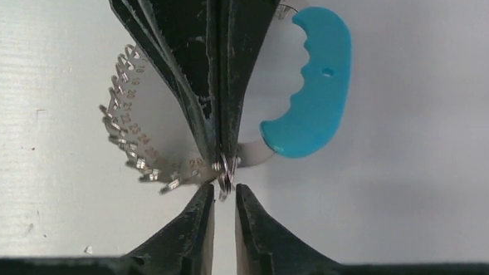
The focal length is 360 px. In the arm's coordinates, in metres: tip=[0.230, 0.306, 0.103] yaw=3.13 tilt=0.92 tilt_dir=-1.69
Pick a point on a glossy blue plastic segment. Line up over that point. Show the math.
Glossy blue plastic segment: pixel (301, 131)
Going straight down, the gripper lands at: (204, 178)
Gap right in the picture ≈ 0.039 m
Gap up in the picture ≈ 0.026 m
Picture right, in the arm's axes = (cos(yaw), sin(yaw)) = (cos(3.13), sin(3.13)) = (-1.000, 0.012)
Picture up, in the arm's axes = (-sin(yaw), cos(yaw)) = (-0.012, -1.000)
Move = gap right × picture right + gap up × picture up = 0.039 × (-1.000, 0.012) + 0.026 × (-0.012, -1.000) = (-0.039, -0.026) m
New position = tip + move = (0.230, 0.306) + (-0.039, -0.026) = (0.191, 0.280) m
Length of the move = √((-0.039)² + (-0.026)²) = 0.047 m
Lined up to begin with (within 0.02 m)? 0.047 ≥ 0.02, so no
